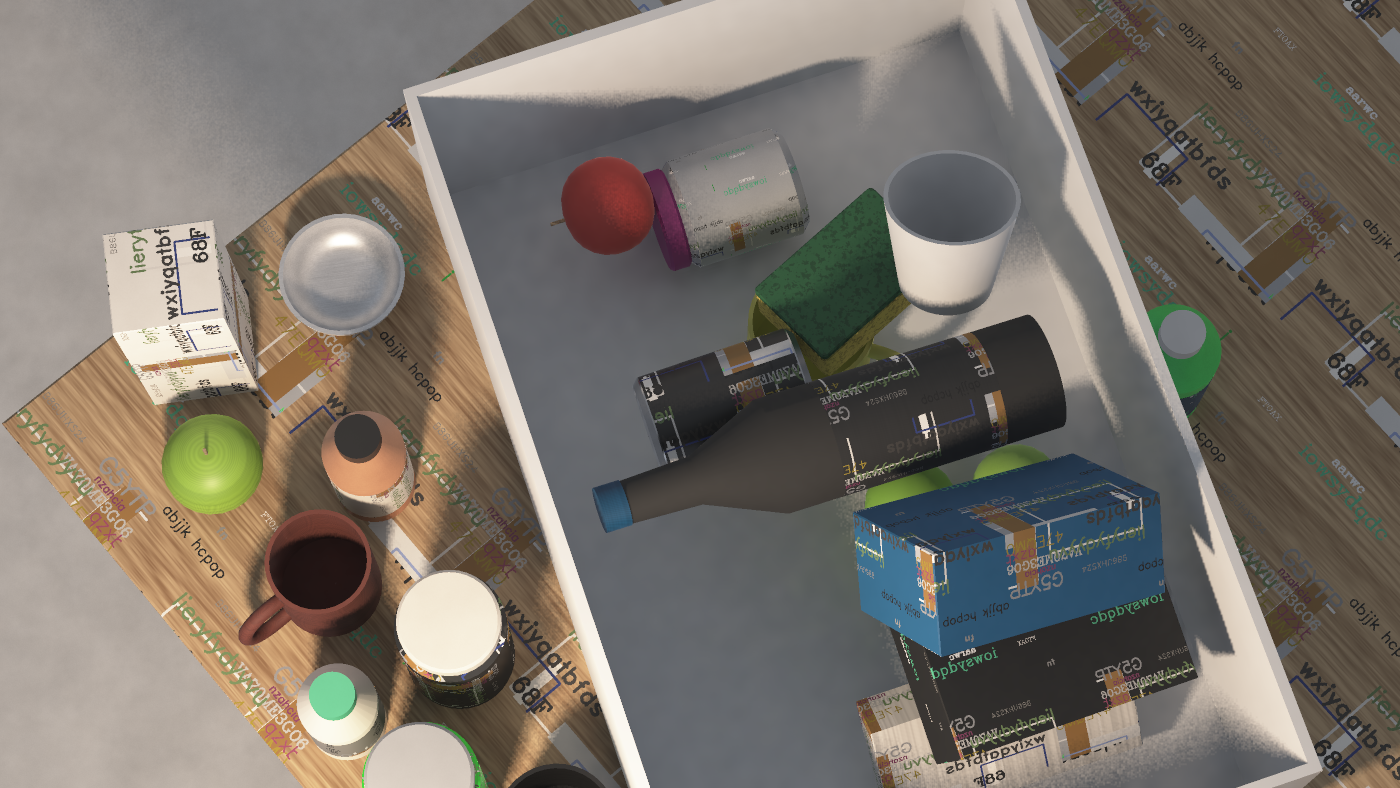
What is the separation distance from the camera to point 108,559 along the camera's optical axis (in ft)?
10.78

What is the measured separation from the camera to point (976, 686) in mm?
2258

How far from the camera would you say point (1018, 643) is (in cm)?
226.7

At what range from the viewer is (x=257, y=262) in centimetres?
250.9

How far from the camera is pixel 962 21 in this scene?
2525 millimetres

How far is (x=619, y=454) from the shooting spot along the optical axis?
2.47 m

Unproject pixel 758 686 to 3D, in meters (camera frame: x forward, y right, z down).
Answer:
(2.432, 0.040, 0.198)

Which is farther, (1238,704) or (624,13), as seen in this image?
(624,13)

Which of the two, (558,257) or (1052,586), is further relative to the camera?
(558,257)

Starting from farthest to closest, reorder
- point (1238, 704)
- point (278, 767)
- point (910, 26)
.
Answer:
point (278, 767), point (910, 26), point (1238, 704)

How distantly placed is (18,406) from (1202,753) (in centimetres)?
134.3

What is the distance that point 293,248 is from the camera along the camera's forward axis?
2.49m

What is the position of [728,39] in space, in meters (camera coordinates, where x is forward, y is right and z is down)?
(2.404, 0.019, -0.237)

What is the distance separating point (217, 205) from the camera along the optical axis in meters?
3.37

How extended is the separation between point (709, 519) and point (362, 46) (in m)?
1.09

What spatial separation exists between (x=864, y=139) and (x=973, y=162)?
22.1 centimetres

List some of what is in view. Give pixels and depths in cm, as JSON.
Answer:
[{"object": "cup", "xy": [949, 228], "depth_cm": 235.2}]

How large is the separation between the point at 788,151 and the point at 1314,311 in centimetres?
38.6
